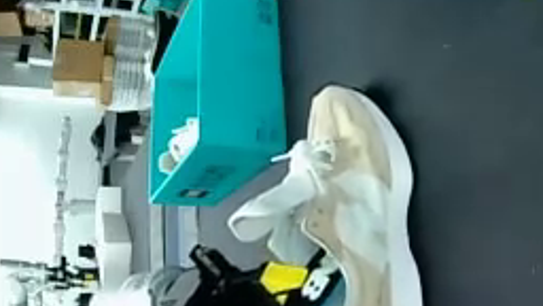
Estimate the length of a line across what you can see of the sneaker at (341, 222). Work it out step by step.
Real span: about 16.2 cm
Endpoints: (232, 231), (406, 218)
Span in the image = sqrt((406 - 232)^2 + (231 - 218)^2) = 174 px
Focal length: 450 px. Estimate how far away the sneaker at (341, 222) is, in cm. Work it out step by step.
Distance from the camera = focal length * real span / span in the image = 450 * 16.2 / 174 = 41.9 cm
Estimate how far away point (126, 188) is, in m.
2.31
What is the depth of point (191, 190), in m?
0.82
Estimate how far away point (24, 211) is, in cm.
420.9
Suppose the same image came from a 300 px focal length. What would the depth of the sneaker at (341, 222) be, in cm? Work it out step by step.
Distance from the camera = focal length * real span / span in the image = 300 * 16.2 / 174 = 27.9 cm
